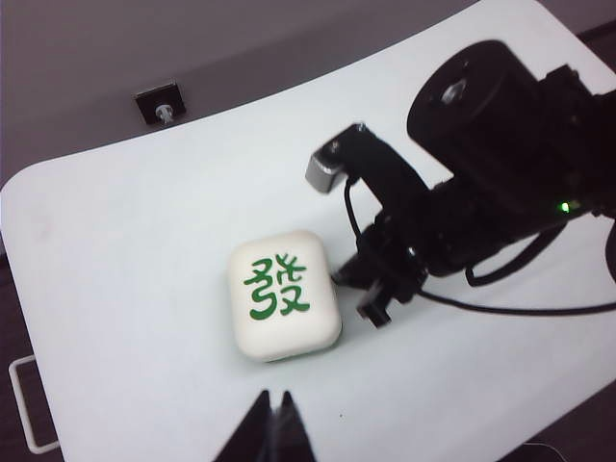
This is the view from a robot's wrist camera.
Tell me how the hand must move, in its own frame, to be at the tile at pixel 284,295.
Left 2.0 cm, down 14.7 cm and forward 23.3 cm.
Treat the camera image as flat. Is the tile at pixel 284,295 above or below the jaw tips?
Above.
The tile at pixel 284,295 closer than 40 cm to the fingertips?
Yes.
